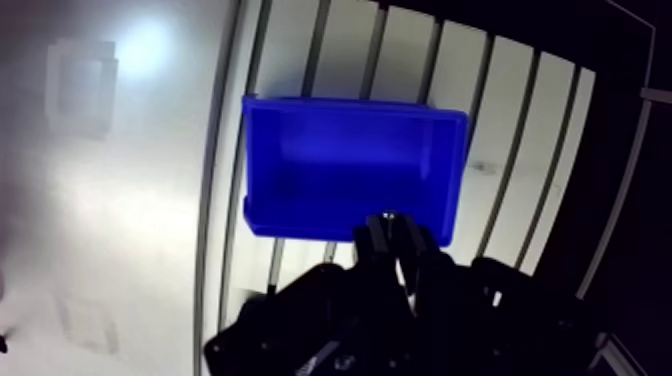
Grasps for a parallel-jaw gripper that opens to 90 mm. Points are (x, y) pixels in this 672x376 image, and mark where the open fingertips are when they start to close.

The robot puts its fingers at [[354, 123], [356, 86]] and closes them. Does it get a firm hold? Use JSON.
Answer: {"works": true}

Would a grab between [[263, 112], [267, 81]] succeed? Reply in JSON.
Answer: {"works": false, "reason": "off_balance"}

